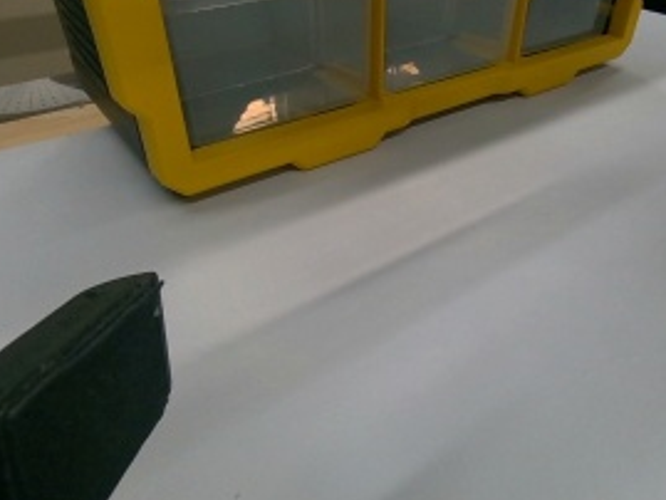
The z-distance from the camera to the surface at (x=273, y=196) is 0.286 m.
The distance separating the surface at (x=387, y=290) and the surface at (x=647, y=375) is roughly 0.103 m.
Measured point to point, the surface at (x=273, y=196) and the surface at (x=231, y=409) are 0.133 m apart.
